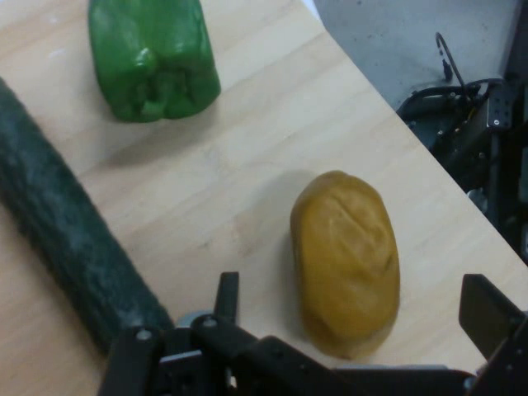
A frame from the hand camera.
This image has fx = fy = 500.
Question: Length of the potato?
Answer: approx. 89 millimetres

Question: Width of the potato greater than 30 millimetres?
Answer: yes

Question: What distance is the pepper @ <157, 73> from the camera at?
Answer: approx. 255 millimetres

